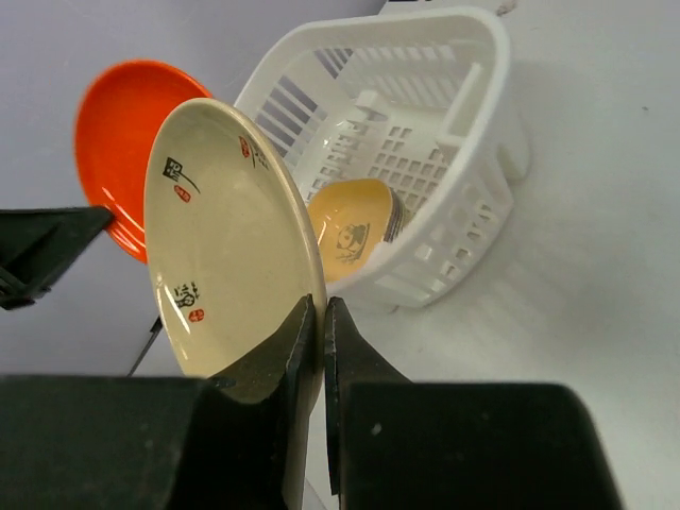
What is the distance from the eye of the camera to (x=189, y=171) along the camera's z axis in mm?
206

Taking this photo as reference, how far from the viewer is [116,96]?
0.966 ft

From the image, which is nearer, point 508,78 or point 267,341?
point 267,341

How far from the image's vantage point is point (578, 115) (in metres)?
0.445

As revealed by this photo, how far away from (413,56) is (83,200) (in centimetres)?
53.5

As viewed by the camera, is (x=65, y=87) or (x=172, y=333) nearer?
(x=172, y=333)

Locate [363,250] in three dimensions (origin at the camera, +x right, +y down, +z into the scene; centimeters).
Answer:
(2.9, -1.4, 50.8)

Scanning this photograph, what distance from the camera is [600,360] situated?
1.148 feet

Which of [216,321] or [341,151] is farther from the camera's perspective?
[341,151]

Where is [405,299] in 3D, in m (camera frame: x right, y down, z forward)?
(0.066, 0.038, 0.426)

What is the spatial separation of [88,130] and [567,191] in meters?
0.436

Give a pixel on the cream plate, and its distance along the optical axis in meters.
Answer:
[223,234], 0.207 meters

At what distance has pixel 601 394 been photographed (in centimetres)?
34.1

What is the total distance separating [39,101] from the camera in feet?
1.853

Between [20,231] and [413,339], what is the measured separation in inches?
14.74

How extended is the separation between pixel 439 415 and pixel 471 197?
1.121 feet

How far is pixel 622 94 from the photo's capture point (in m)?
0.424

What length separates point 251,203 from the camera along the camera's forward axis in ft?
0.609
